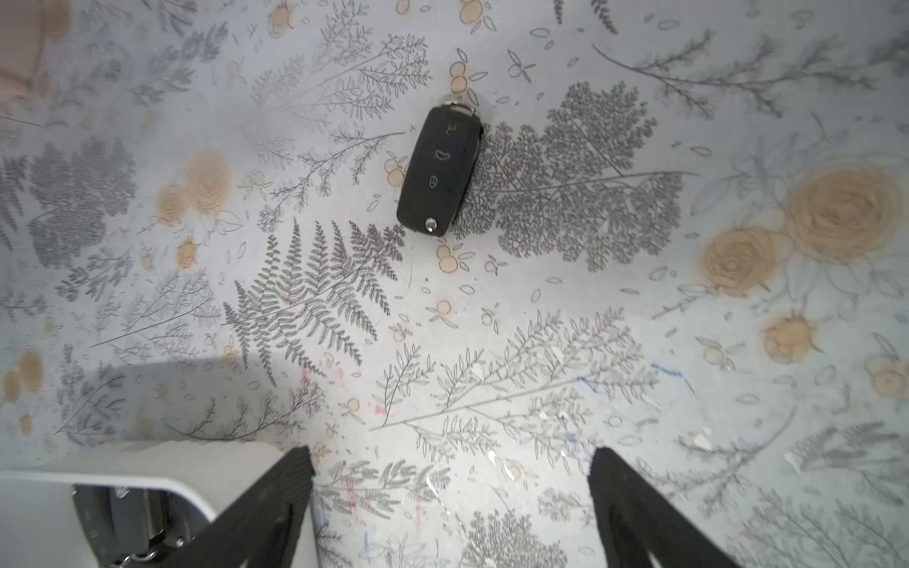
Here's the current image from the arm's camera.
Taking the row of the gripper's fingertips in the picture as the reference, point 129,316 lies above it.
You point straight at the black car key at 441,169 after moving 0.6 cm to the left and 6.3 cm up.
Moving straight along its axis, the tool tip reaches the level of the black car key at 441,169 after 11.5 cm.
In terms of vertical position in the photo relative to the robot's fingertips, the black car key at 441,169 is further up.
